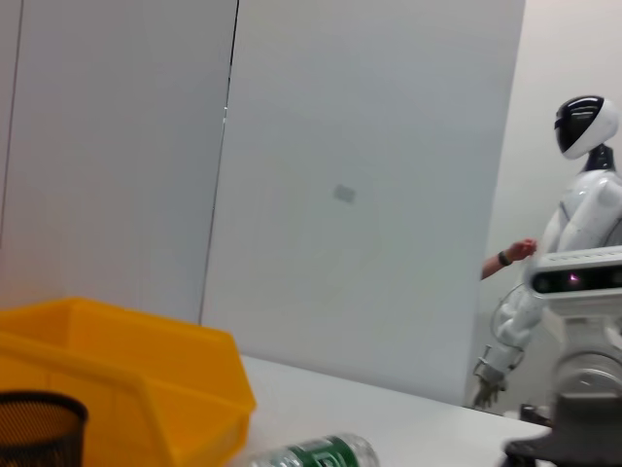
What depth does the camera see point [63, 197] at (mm)? A rough figure will do. Format: JSON Answer: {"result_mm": 585}
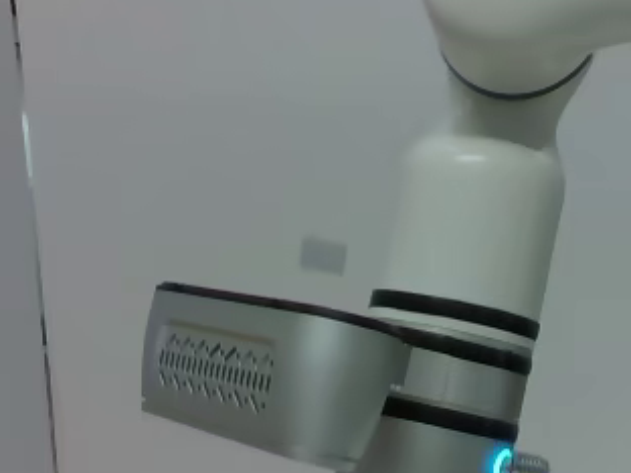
What depth does the camera see point [197, 227] at (mm)? A rough figure will do. Format: JSON Answer: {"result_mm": 805}
